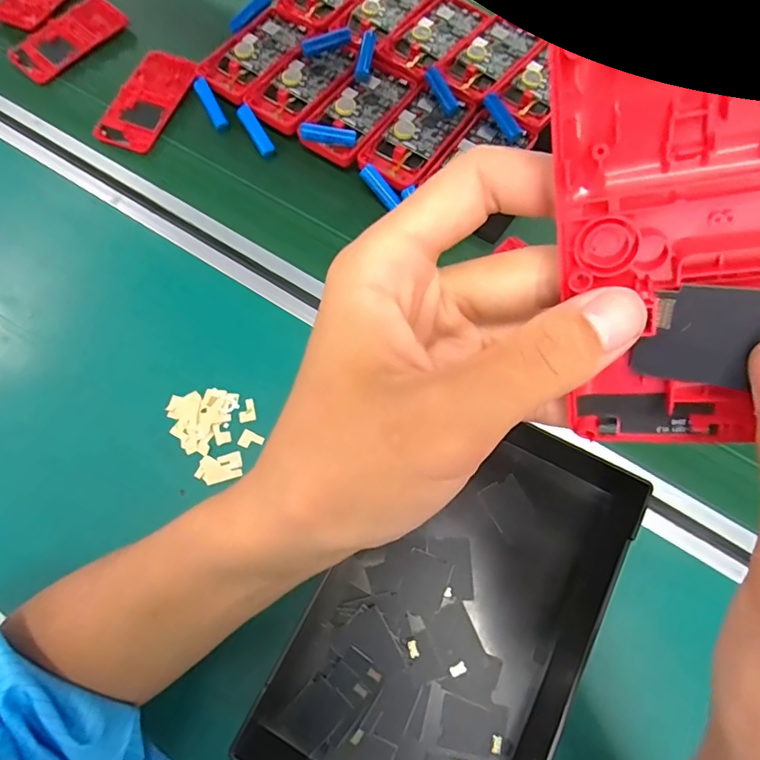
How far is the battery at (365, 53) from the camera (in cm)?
49.5
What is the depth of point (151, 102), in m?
0.50
